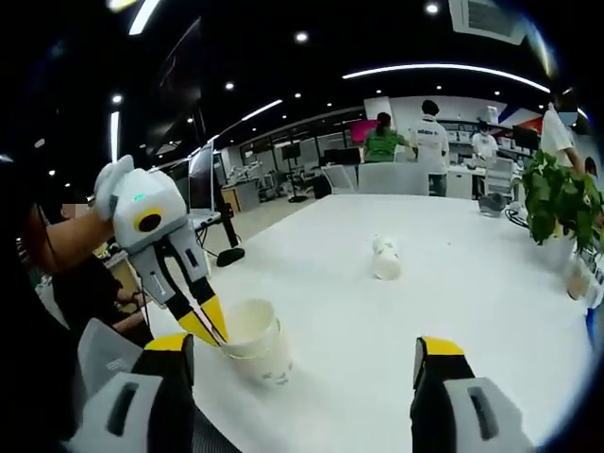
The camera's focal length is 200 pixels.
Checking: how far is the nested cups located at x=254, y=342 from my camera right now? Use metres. 0.167
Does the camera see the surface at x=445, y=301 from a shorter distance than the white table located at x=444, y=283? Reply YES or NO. YES.
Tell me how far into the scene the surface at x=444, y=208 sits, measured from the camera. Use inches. 28.6
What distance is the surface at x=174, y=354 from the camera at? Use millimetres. 67
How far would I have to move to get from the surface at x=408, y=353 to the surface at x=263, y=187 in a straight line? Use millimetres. 5471
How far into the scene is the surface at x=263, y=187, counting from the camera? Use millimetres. 5290
